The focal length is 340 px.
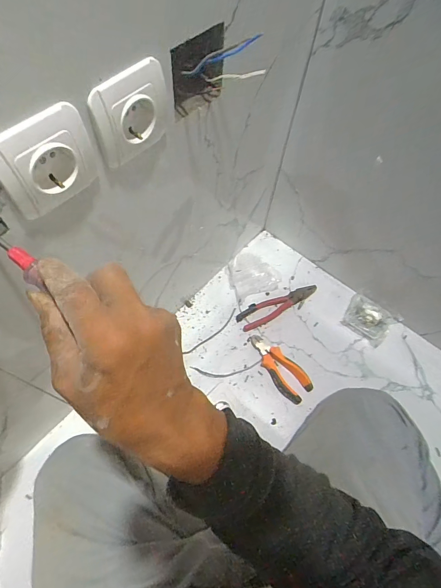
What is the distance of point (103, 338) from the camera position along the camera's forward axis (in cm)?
19.0

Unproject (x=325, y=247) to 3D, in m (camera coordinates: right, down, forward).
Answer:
(0.239, -0.105, 0.769)

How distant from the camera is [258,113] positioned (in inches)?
19.33

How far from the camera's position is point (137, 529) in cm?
43.2

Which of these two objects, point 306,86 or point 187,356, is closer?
point 306,86

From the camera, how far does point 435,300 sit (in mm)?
682

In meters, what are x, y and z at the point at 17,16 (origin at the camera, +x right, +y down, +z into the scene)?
(-0.149, -0.204, 0.250)

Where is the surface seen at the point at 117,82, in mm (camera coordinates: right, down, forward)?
(-84, -172, 276)

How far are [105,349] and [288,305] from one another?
2.013 feet

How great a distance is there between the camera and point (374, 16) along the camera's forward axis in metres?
0.42

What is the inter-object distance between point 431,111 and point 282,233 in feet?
1.35

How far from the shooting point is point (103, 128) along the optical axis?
291 mm

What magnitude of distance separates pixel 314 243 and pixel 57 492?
0.67 metres

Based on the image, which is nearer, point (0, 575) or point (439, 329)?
point (0, 575)

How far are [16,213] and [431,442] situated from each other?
2.701 feet

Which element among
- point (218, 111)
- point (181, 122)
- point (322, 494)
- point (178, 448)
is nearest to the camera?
point (178, 448)

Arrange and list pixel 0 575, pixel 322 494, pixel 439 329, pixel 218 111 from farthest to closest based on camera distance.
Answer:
pixel 439 329 > pixel 0 575 > pixel 218 111 > pixel 322 494

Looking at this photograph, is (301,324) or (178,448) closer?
(178,448)

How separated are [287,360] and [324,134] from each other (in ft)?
1.42

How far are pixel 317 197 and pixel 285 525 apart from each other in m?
0.59

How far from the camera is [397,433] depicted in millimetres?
526

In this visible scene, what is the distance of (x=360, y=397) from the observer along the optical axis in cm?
55.5

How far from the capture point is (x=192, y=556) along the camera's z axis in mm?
412
